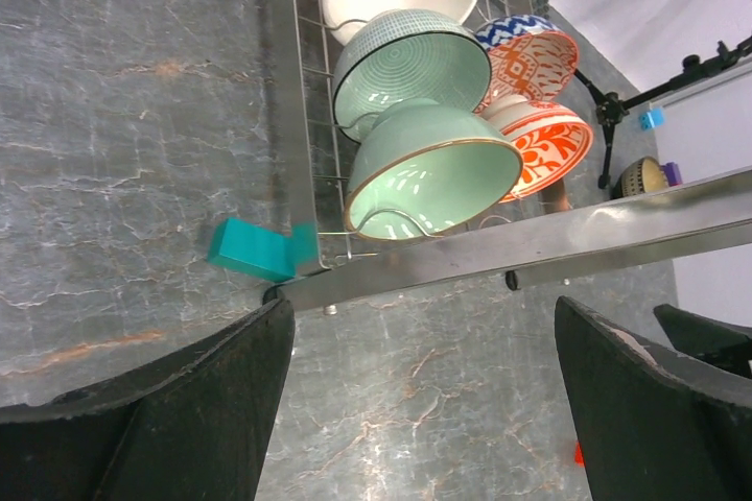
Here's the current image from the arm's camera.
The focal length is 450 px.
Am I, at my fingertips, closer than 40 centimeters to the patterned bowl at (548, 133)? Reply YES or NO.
YES
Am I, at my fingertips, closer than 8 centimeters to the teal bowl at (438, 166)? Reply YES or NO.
NO
